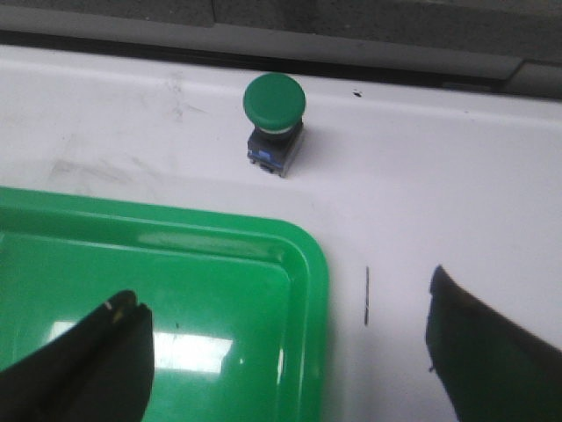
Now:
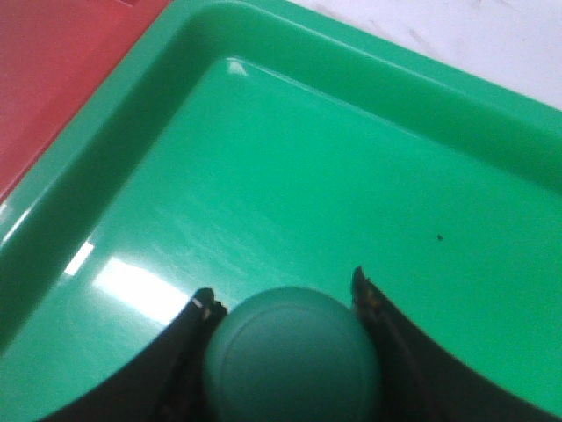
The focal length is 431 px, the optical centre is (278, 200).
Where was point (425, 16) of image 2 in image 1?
[142, 142]
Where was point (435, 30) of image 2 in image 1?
[152, 152]
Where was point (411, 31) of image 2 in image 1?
[134, 159]
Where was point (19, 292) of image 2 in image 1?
out of view
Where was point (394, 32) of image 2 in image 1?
[121, 165]
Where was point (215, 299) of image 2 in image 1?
on the gripper
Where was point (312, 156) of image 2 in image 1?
[76, 294]
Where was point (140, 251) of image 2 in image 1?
out of view
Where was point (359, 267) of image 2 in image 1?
hidden
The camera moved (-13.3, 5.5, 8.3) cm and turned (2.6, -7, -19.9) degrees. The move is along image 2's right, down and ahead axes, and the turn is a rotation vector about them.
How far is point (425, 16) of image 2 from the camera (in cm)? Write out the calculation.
In image 1: (142, 142)
Lens distortion: small
Without the rotation = (142, 142) rotated by (-2.6, 7, 19.9) degrees = (221, 130)
Parallax in x = 221 - 425 = -204 px
Pixels from centre = 221 - 278 = -57 px
Depth = (focal length * move right - pixels from centre * move ahead) / parallax = (431 * (-13.3) - (-57) * 8.3) / (-204) = (-5732.3 - (-473.1)) / (-204) = -5259.2 / (-204) = 25.8 cm
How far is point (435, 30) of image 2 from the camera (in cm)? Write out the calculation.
In image 1: (152, 152)
Lens distortion: small
Without the rotation = (152, 152) rotated by (-2.6, 7, 19.9) degrees = (227, 142)
Parallax in x = 227 - 435 = -208 px
Pixels from centre = 227 - 278 = -51 px
Depth = (focal length * move right - pixels from centre * move ahead) / parallax = (431 * (-13.3) - (-51) * 8.3) / (-208) = (-5732.3 - (-423.3)) / (-208) = -5309 / (-208) = 25.5 cm
